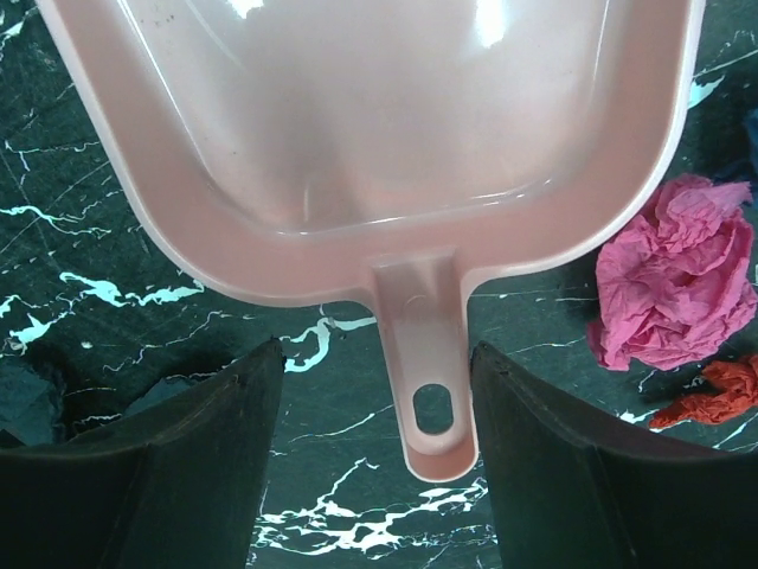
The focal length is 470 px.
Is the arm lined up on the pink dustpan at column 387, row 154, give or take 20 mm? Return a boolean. false
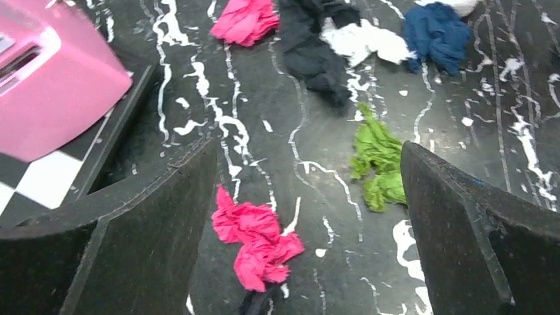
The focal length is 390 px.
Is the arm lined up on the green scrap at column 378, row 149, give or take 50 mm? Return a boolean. false
